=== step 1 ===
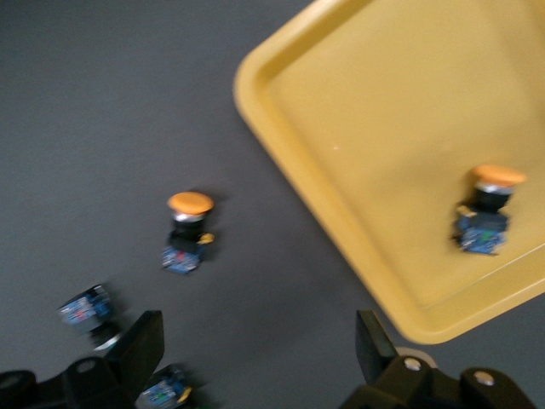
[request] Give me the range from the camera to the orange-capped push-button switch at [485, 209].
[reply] Depth: 29.9 cm.
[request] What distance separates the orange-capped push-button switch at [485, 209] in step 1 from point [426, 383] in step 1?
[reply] Straight line: 25.6 cm.
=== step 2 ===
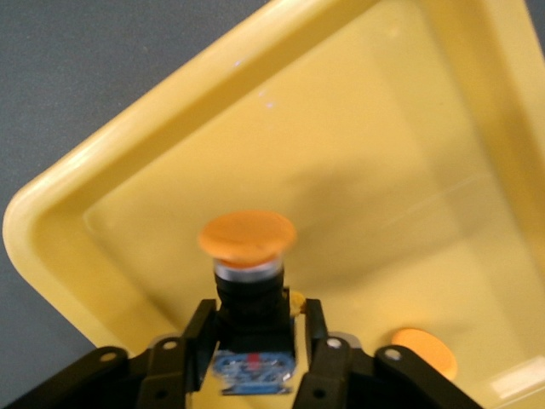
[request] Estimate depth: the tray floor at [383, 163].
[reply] It's roughly 18.4 cm from the lens.
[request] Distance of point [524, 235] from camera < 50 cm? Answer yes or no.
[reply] Yes
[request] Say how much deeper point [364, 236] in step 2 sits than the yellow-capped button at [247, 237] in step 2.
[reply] Around 6.6 cm deeper.
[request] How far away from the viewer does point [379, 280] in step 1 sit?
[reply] Around 32.0 cm.
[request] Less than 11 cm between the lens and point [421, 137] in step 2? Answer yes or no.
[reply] No
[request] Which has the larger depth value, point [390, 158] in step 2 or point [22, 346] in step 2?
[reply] Probably point [22, 346] in step 2.
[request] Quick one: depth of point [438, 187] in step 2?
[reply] It's about 18.9 cm away.
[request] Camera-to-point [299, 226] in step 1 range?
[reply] The camera is 34.1 cm from point [299, 226] in step 1.
